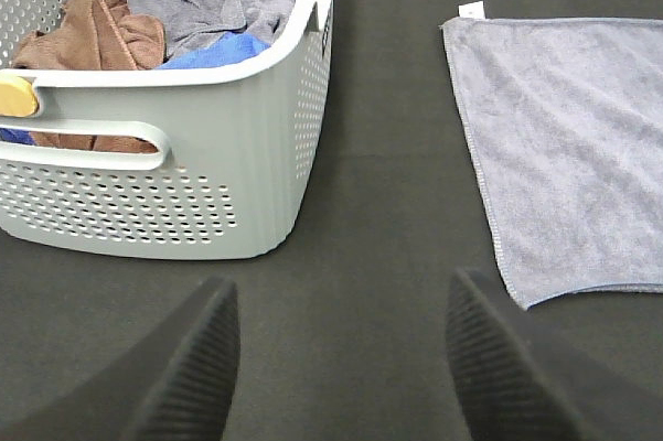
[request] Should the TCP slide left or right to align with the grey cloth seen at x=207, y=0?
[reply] In this image, the grey cloth seen at x=207, y=0 sits on the gripper's left.
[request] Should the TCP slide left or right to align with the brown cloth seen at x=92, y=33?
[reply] In this image, the brown cloth seen at x=92, y=33 sits on the gripper's left.
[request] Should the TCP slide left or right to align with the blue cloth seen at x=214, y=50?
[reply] In this image, the blue cloth seen at x=214, y=50 sits on the gripper's left.
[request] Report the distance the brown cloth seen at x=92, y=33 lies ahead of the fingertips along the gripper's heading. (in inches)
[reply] The approach-axis offset between the TCP and the brown cloth seen at x=92, y=33 is 15.4 inches.
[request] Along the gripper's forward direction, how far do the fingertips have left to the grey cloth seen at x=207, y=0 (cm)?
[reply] Along the tool axis, the grey cloth seen at x=207, y=0 sits beyond the tool tip by 42.5 centimetres.
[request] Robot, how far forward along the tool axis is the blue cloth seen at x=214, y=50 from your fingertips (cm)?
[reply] The approach depth from the fingertips to the blue cloth seen at x=214, y=50 is about 36.3 centimetres.
